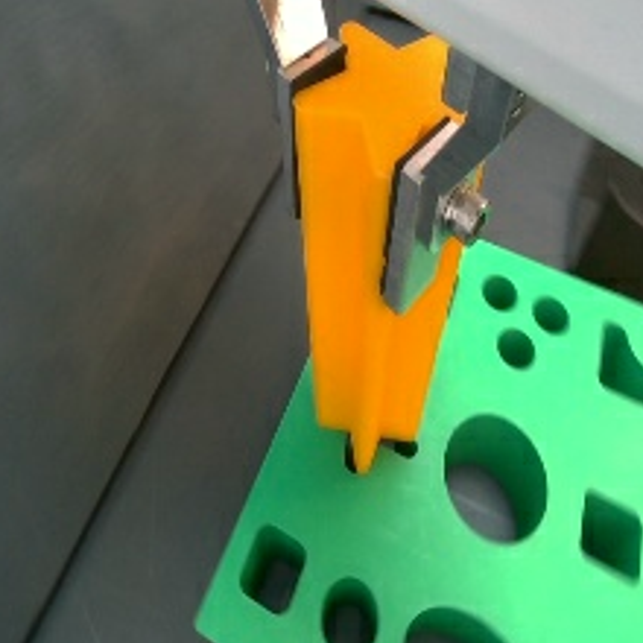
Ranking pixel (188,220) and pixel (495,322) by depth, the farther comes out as pixel (188,220).
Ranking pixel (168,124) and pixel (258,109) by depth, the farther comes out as pixel (258,109).
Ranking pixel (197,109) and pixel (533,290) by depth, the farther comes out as pixel (197,109).
